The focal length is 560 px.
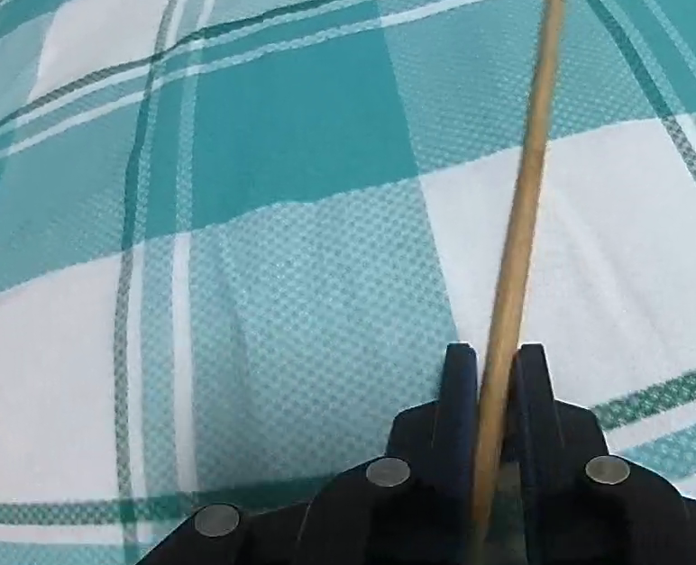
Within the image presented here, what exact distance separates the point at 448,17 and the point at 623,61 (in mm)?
65

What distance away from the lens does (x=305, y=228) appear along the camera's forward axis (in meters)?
0.154

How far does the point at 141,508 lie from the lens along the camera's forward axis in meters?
0.132

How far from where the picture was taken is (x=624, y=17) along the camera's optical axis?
0.162 m

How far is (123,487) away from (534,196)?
13.6 centimetres

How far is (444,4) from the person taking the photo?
0.604ft

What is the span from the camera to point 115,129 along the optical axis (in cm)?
19.7

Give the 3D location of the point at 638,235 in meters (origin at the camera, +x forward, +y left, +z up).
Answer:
(0.128, -0.074, 0.011)

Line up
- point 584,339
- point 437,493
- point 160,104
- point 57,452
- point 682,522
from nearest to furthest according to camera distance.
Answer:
point 682,522
point 437,493
point 584,339
point 57,452
point 160,104

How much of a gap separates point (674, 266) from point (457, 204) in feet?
0.196

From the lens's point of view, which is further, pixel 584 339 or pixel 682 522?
pixel 584 339

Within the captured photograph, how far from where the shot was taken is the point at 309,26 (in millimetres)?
195

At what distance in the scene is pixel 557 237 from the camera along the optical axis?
0.134 metres

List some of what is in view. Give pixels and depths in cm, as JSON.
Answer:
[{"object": "long wooden chopstick", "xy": [535, 149], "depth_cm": 14.6}]

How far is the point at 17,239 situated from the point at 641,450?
214mm

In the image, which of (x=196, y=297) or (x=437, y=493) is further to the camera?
(x=196, y=297)

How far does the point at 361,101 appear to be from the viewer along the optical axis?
17.1 centimetres

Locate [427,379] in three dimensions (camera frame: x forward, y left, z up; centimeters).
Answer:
(12.8, -1.8, -2.3)
